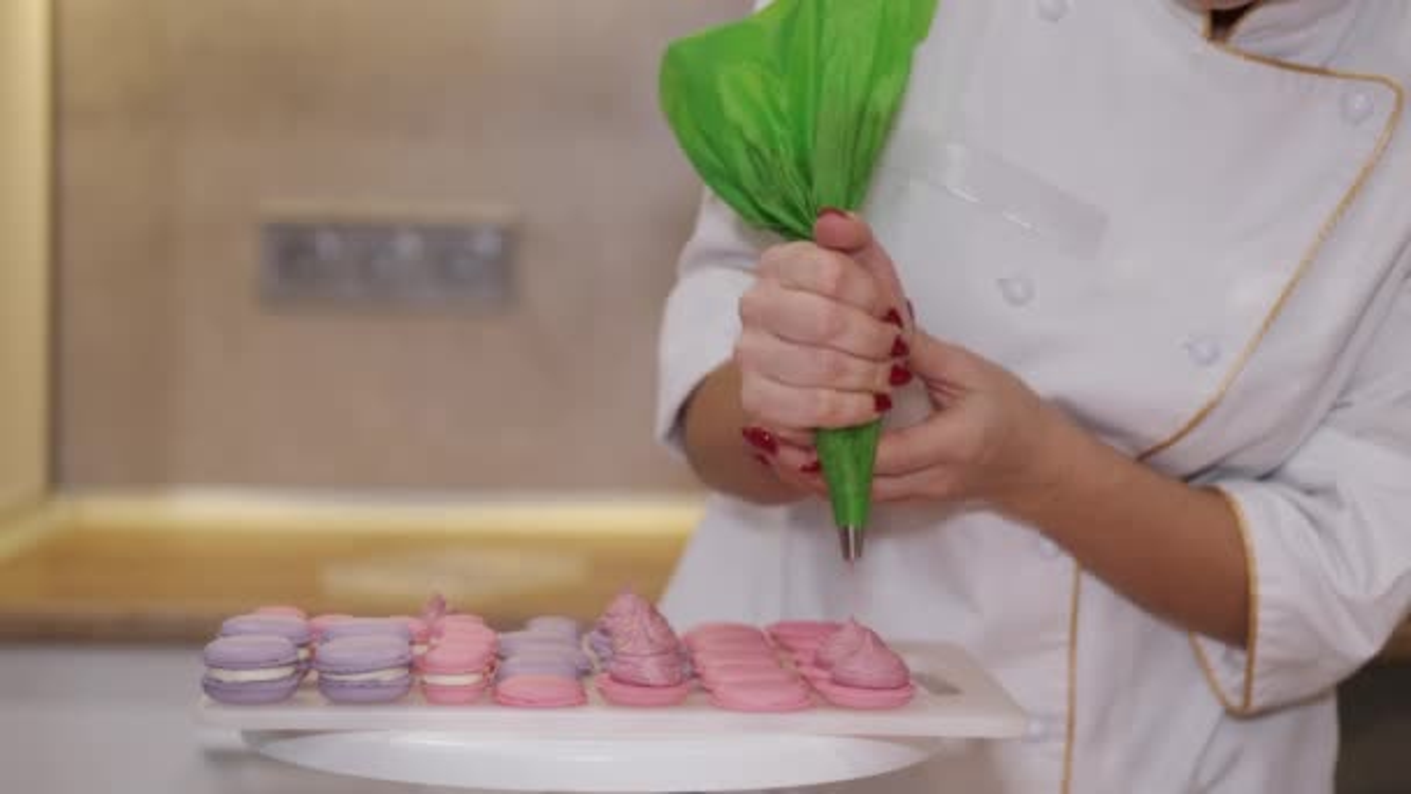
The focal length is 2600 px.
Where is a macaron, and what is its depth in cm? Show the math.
Position in the image: (762, 697)
Endpoints: (711, 695), (811, 697)
Size in the image = sqrt((811 - 711)**2 + (697 - 695)**2) = 100 px
Physical size ~ 4.4 cm
Distance = focal length * physical size / size in the image = 2600 * 4.4 / 100 = 114.4 cm
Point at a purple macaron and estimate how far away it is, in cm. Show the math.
Position in the image: (251, 669)
Endpoints: (207, 672), (302, 669)
Size in the image = sqrt((302 - 207)**2 + (672 - 669)**2) = 95 px
Physical size ~ 4.1 cm
Distance = focal length * physical size / size in the image = 2600 * 4.1 / 95 = 112.2 cm
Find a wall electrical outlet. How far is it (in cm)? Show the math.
Position in the image: (386, 258)
Endpoints: (261, 256), (509, 261)
Size in the image = sqrt((509 - 261)**2 + (261 - 256)**2) = 248 px
Physical size ~ 24.3 cm
Distance = focal length * physical size / size in the image = 2600 * 24.3 / 248 = 254.8 cm
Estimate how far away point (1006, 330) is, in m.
1.393
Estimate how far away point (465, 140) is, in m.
2.538
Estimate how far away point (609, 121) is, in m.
2.549
